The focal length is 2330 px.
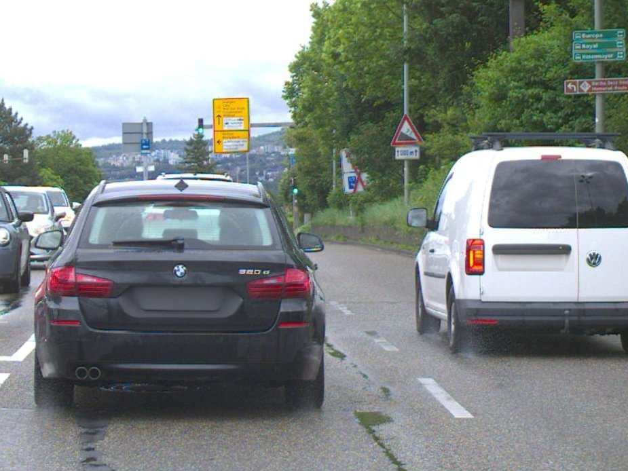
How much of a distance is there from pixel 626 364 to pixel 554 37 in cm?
2081

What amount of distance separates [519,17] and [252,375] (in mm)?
32289

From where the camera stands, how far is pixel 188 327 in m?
13.5

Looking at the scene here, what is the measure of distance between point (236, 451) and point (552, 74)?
2733 cm

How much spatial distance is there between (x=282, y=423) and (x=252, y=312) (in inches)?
35.3

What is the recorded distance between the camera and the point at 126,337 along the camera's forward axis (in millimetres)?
13537

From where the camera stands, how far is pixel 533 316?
19034 mm

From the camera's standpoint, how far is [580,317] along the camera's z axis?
19.1 m

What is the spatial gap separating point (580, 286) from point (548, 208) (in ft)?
2.24

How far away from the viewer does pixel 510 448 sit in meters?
13.1

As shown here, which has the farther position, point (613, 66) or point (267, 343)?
point (613, 66)

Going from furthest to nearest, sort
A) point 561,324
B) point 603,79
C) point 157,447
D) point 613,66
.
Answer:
1. point 613,66
2. point 603,79
3. point 561,324
4. point 157,447

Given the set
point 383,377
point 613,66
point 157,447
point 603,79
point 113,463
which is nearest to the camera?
point 113,463

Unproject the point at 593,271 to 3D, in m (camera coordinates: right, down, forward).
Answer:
(2.29, 0.29, 19.14)

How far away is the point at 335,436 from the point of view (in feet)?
44.6

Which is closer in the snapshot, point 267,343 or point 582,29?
point 267,343

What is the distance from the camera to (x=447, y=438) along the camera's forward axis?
13.6m

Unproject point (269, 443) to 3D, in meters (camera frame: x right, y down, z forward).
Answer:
(-0.25, 1.15, 13.00)

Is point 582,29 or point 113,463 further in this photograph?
point 582,29

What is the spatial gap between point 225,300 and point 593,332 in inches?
242

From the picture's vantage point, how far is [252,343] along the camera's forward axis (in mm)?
13527

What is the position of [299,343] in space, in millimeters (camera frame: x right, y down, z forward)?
(-83, 622, 13499)

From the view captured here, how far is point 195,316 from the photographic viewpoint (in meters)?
13.6
